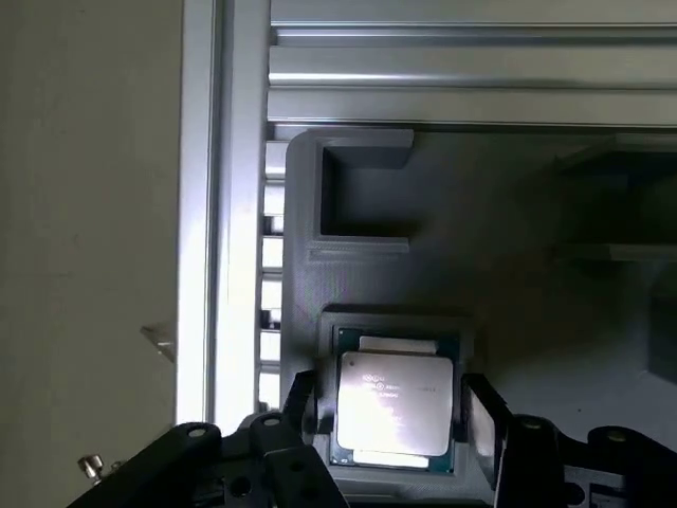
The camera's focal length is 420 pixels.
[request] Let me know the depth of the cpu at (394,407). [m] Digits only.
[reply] 0.153
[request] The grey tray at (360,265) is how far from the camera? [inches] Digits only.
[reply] 6.6
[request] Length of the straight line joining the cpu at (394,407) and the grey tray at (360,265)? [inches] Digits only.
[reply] 2.2
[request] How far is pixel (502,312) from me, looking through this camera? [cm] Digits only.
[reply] 16.3
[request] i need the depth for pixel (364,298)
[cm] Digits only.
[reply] 16.7
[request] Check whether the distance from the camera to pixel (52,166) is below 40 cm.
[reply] No.
